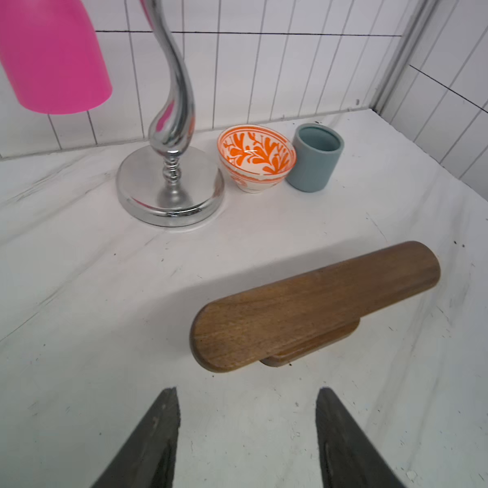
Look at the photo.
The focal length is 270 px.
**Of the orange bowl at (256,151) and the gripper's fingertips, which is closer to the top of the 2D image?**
the orange bowl at (256,151)

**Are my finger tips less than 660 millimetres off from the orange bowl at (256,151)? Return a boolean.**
true

